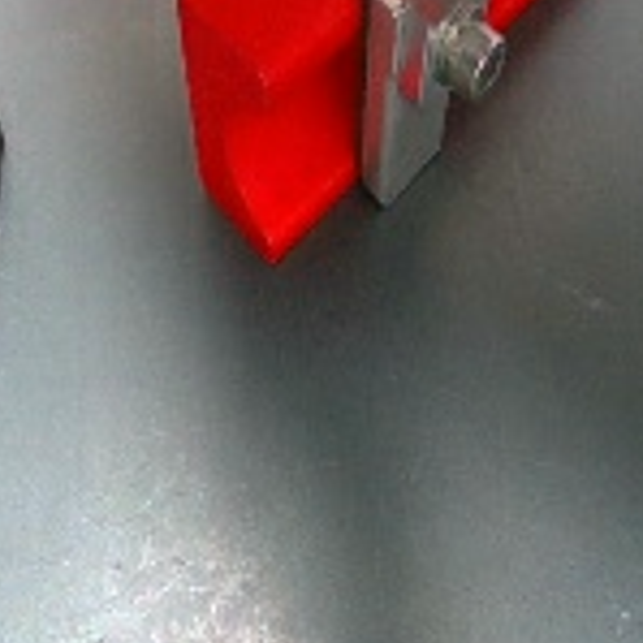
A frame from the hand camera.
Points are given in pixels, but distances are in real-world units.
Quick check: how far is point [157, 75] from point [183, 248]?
3.9 cm
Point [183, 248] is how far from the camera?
13.5 cm
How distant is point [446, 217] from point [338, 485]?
4.9 cm
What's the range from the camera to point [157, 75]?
15.5 cm
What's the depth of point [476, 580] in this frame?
11.1 cm
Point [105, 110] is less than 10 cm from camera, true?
no
